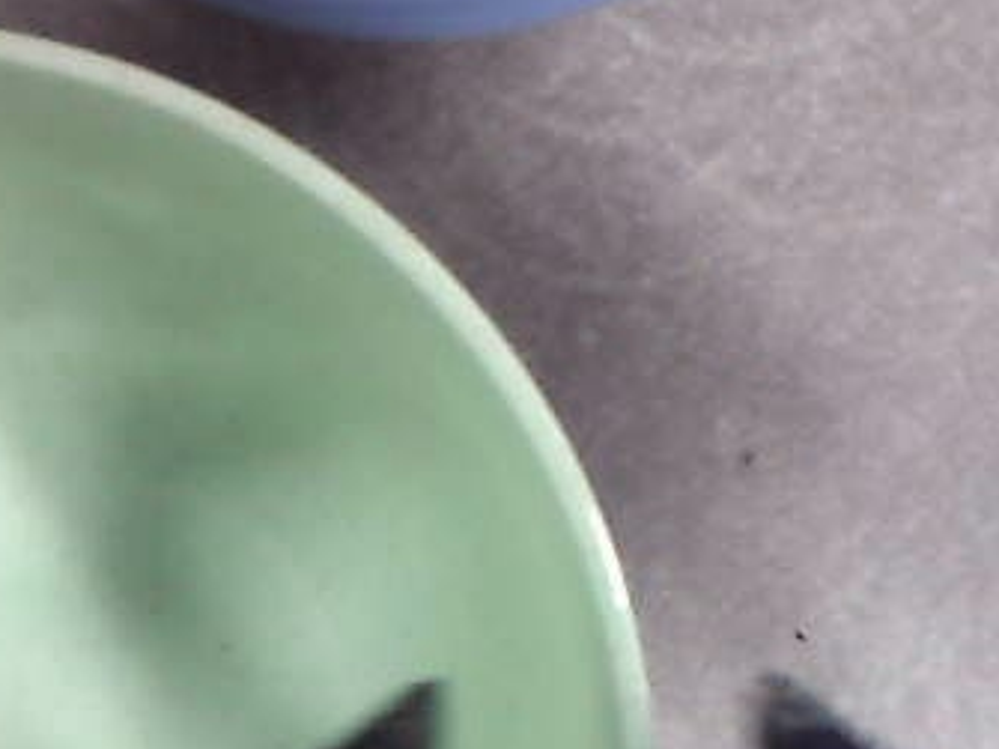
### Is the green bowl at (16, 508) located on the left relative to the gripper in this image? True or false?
True

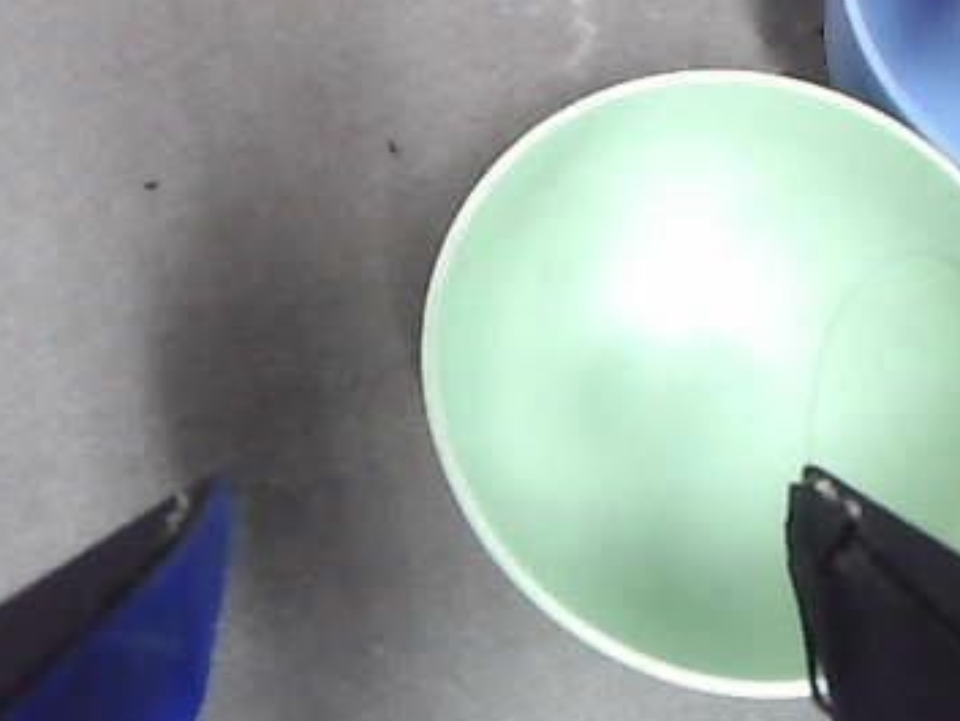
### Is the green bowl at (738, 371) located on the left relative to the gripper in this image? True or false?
False

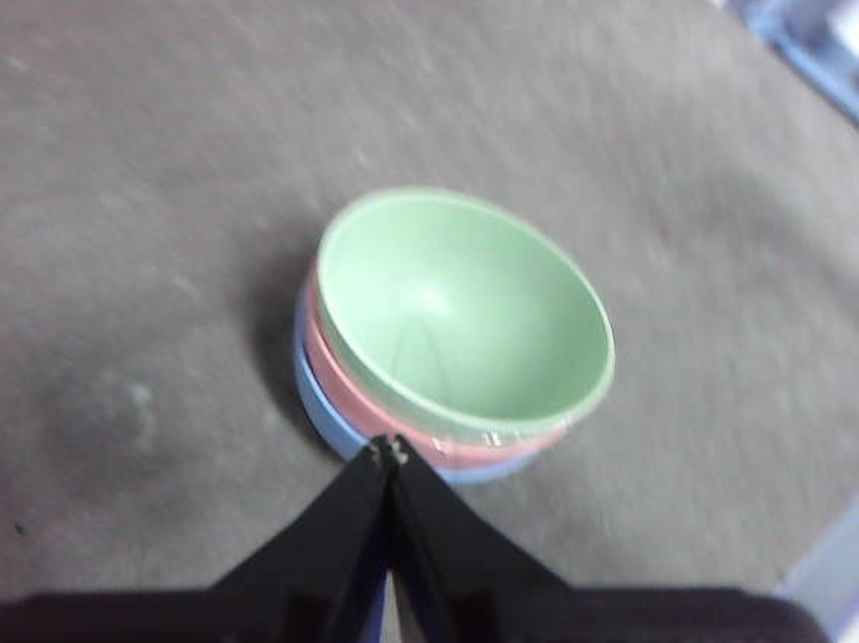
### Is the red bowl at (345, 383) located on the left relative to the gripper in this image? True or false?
True

